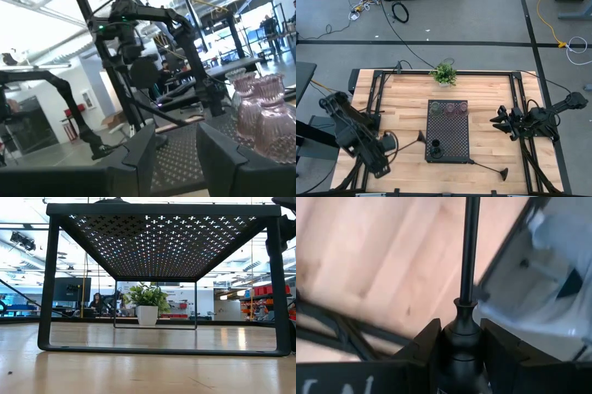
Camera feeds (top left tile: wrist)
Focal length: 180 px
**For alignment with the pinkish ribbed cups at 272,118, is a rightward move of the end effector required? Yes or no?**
yes

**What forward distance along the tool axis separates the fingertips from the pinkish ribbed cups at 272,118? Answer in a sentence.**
Measured along the approach axis, the fingertips are short of the pinkish ribbed cups at 272,118 by 0.08 metres.

